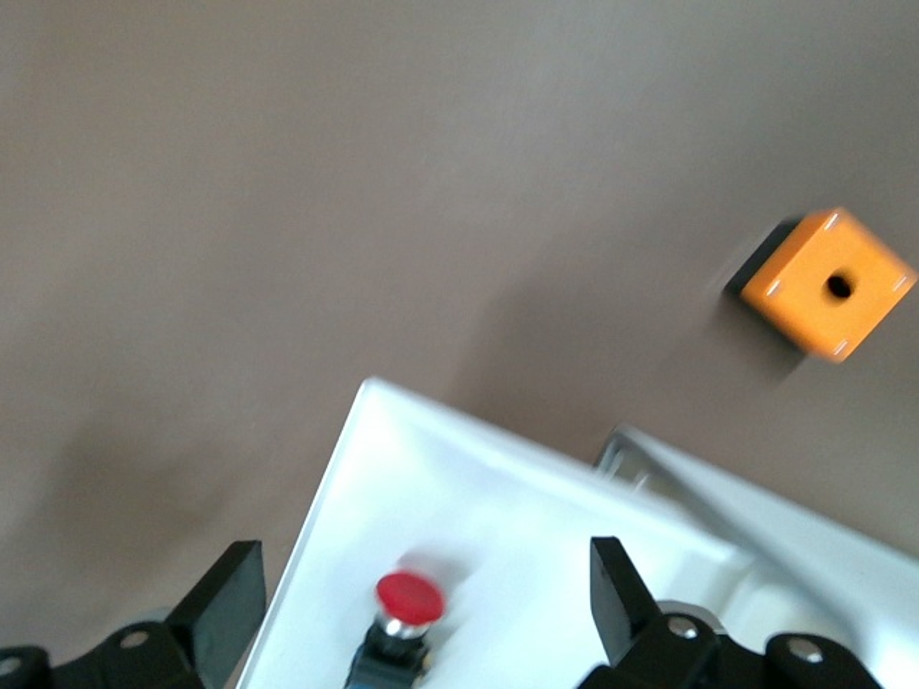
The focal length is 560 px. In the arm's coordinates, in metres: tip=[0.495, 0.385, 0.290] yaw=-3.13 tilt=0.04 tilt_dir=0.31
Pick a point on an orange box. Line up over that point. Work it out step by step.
Orange box: at (822, 279)
Spot straight below the gripper: (450, 422)
Offset right in the picture ≈ 0.252 m
Offset up in the picture ≈ 0.074 m
Picture right, in the arm's axes = (cos(yaw), sin(yaw)) = (cos(-3.13), sin(-3.13)) = (-1.000, -0.012)
Picture up, in the arm's axes = (-sin(yaw), cos(yaw)) = (0.012, -1.000)
Move = offset right × picture right + offset up × picture up = 0.252 × (-1.000, -0.012) + 0.074 × (0.012, -1.000) = (-0.251, -0.077) m
Goal = tip + move = (0.495, 0.385) + (-0.251, -0.077) = (0.244, 0.308) m
Distance to move = √((-0.251)² + (-0.077)²) = 0.263 m
Lined up to begin with (within 0.02 m)? 0.263 ≥ 0.02, so no
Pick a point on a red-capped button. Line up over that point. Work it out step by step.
Red-capped button: at (409, 599)
Spot straight below the gripper: (450, 422)
Offset right in the picture ≈ -0.021 m
Offset up in the picture ≈ -0.087 m
Picture right, in the arm's axes = (cos(yaw), sin(yaw)) = (cos(-3.13), sin(-3.13)) = (-1.000, -0.012)
Picture up, in the arm's axes = (-sin(yaw), cos(yaw)) = (0.012, -1.000)
Move = offset right × picture right + offset up × picture up = -0.021 × (-1.000, -0.012) + (-0.087) × (0.012, -1.000) = (0.020, 0.087) m
Goal = tip + move = (0.495, 0.385) + (0.020, 0.087) = (0.515, 0.472) m
Distance to move = √(0.020² + 0.087²) = 0.089 m
Lined up to begin with (within 0.02 m)? 0.089 ≥ 0.02, so no
